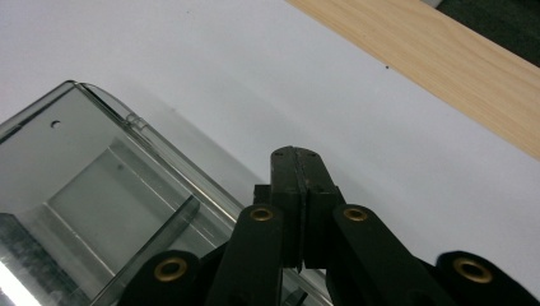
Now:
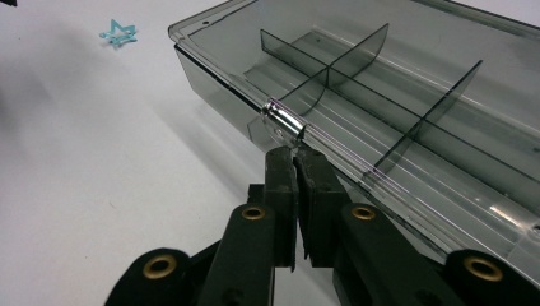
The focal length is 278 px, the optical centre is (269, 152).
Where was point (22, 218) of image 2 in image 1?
out of view
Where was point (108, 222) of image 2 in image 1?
out of view
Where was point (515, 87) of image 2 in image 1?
out of view
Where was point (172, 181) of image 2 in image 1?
out of view
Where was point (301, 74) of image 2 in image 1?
out of view
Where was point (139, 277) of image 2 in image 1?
on the gripper
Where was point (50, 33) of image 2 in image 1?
out of view
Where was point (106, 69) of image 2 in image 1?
out of view
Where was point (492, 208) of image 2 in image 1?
out of view
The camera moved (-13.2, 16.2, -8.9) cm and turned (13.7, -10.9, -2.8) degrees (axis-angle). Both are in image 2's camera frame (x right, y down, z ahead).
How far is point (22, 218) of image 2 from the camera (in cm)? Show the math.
Match in image 1: out of view, so can't triangulate
Depth by eye ≈ 15.1 cm
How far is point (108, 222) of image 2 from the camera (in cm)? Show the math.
Match in image 1: out of view, so can't triangulate
Depth by eye ≈ 14.5 cm
